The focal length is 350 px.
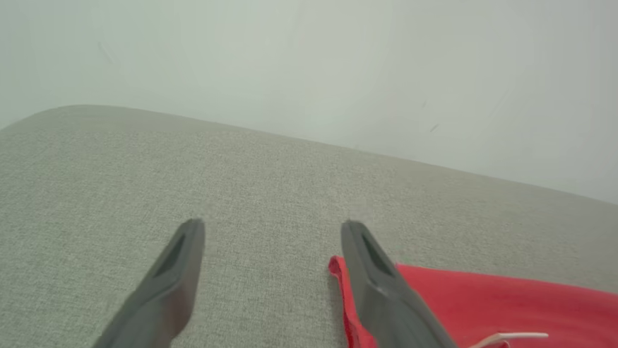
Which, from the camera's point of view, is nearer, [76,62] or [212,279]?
[212,279]

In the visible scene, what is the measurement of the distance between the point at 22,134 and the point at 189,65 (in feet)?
0.971

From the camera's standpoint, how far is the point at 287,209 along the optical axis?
0.279 m

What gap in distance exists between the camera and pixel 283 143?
41.2cm

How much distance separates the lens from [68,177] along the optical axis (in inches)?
10.37

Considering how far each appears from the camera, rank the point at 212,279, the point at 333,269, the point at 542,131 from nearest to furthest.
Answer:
1. the point at 212,279
2. the point at 333,269
3. the point at 542,131

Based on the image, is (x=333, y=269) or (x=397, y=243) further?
(x=397, y=243)

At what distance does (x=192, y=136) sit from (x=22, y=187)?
174mm

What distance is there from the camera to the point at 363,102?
24.13 inches

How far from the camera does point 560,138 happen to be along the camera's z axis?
652 mm

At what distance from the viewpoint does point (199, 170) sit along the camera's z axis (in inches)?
12.13

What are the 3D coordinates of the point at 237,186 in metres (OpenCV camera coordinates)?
(-0.062, 0.010, 0.296)

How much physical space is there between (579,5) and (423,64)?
8.79 inches

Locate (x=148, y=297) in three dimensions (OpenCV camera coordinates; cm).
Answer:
(-3.6, 2.8, 7.1)

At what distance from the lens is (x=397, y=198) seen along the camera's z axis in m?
0.337

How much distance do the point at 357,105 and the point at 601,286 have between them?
41.4 cm

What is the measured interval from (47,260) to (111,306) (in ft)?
0.195

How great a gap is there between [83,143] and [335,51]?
15.72 inches

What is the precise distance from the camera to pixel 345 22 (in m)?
0.558

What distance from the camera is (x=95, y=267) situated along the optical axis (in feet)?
0.626

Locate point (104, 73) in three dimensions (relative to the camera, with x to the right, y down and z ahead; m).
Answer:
(-0.348, -0.174, 0.564)

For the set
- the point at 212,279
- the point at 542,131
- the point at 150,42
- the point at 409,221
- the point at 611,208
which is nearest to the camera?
the point at 212,279

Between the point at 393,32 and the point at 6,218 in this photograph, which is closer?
the point at 6,218
